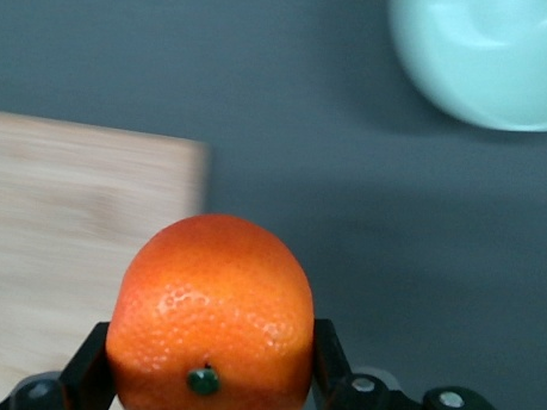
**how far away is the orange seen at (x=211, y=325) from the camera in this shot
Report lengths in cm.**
12.5 cm

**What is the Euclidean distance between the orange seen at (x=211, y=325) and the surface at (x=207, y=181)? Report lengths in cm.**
18.3 cm

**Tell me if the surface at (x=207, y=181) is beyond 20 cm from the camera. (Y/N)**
Y

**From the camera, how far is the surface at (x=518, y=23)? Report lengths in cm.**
26.9 cm

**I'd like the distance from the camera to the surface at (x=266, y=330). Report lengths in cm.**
12.8 cm

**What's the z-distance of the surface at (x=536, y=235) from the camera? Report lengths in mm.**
316 mm

